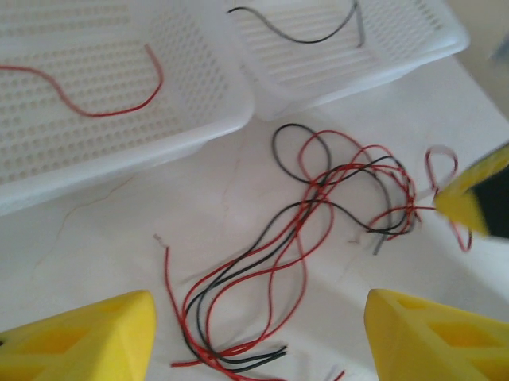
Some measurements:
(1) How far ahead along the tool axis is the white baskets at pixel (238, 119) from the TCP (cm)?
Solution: around 20.4 cm
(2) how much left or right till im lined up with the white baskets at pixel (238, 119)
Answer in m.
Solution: left by 0.017 m
